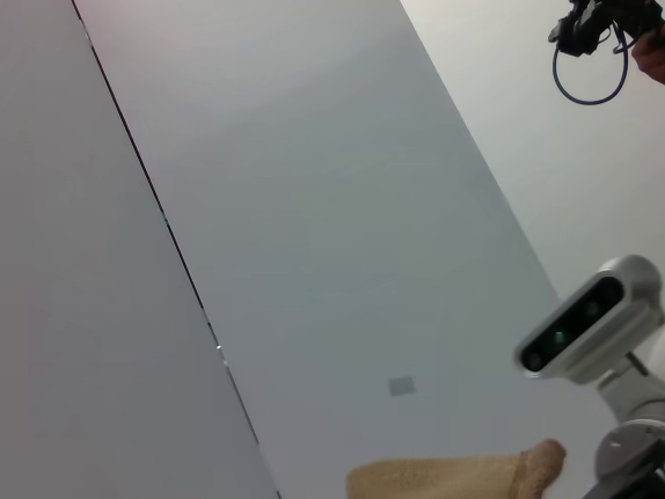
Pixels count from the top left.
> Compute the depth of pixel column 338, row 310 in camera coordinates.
approximately 87.1 cm
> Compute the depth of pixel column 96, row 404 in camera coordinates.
approximately 65.3 cm
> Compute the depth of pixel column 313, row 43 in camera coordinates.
approximately 89.2 cm
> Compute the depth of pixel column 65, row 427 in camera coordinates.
approximately 60.4 cm
